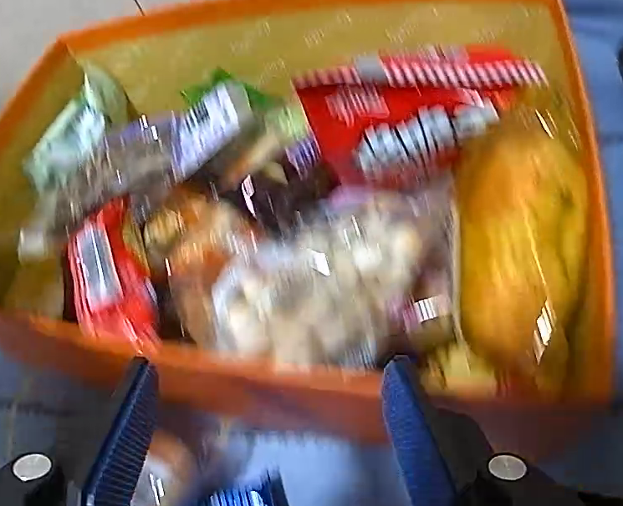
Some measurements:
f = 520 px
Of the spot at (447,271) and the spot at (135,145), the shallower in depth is the spot at (447,271).
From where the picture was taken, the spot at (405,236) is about 184 mm away.
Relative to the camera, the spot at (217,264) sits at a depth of 203 mm.
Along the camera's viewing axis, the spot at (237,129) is 237 mm out.
